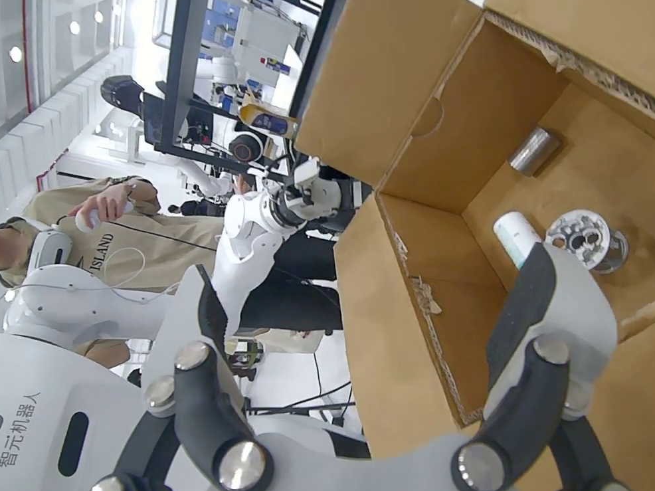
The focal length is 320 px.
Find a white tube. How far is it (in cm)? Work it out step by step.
Location: (511, 227)
Opposite edges: (503, 247), (531, 226)
Apparent size = sqrt((531 - 503)^2 + (247 - 226)^2) = 35 px
Actual size ≈ 3.8 cm
Depth = focal length * actual size / apparent size = 320 * 3.8 / 35 = 34.7 cm
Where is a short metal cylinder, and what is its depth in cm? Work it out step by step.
Location: (541, 142)
Opposite edges: (518, 171), (551, 133)
Apparent size = sqrt((551 - 518)^2 + (171 - 133)^2) = 50 px
Actual size ≈ 5.6 cm
Depth = focal length * actual size / apparent size = 320 * 5.6 / 50 = 35.8 cm
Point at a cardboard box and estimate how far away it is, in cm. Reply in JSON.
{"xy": [654, 35], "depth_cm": 15.8}
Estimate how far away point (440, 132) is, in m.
0.392
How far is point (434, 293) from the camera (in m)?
0.330
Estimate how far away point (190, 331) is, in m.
0.089
